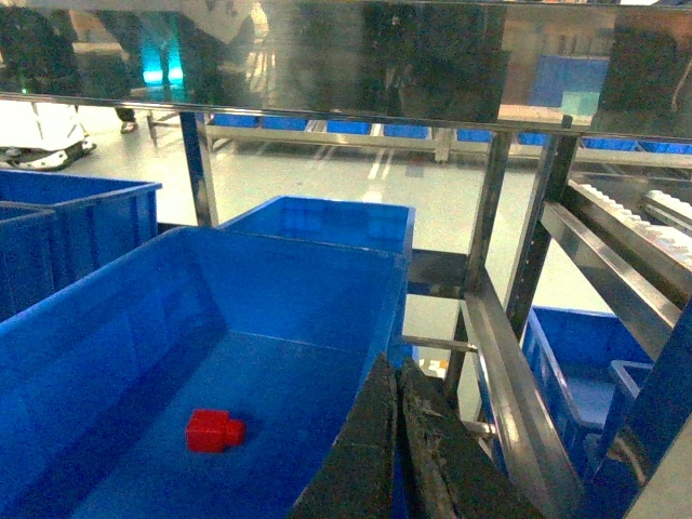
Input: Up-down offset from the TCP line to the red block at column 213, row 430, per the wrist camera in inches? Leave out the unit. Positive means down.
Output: 11.9
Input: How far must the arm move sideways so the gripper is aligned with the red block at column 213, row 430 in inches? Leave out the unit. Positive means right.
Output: -6.3
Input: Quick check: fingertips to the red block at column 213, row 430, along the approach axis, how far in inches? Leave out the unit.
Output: 8.9
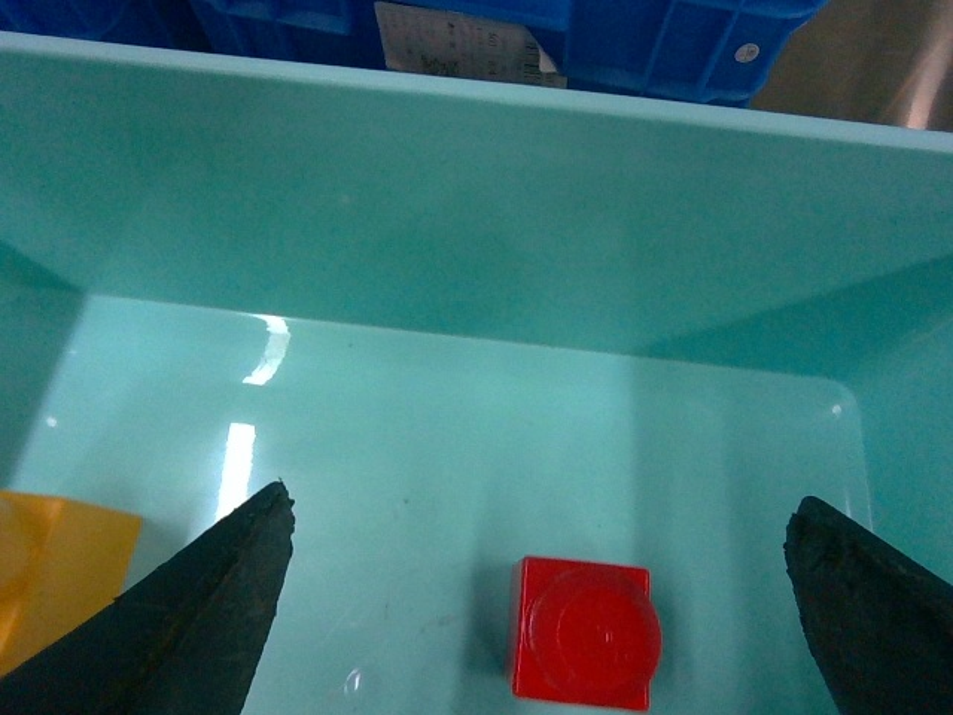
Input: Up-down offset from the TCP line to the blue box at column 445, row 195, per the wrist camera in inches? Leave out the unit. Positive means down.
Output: -1.4
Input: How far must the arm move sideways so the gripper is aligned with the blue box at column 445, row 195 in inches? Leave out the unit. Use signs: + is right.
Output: -0.8
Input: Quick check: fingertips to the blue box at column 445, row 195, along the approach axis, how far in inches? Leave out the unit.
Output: 2.6
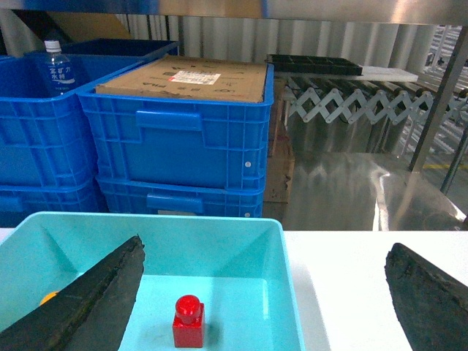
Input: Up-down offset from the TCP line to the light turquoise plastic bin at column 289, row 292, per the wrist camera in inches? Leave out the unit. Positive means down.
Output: 6.3
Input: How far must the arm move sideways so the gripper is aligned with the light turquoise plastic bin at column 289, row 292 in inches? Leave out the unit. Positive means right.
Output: 1.4
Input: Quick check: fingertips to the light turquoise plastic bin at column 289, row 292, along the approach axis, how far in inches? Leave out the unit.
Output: 4.4
